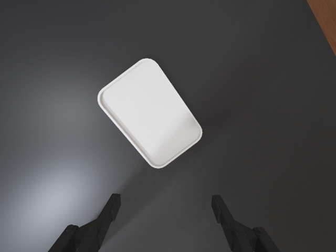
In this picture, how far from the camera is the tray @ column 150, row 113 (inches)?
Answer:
15.6 inches
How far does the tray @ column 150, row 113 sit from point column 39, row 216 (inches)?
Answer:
15.1 inches
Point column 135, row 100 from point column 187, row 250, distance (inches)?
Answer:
18.8 inches
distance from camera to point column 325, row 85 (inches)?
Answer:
17.9 inches
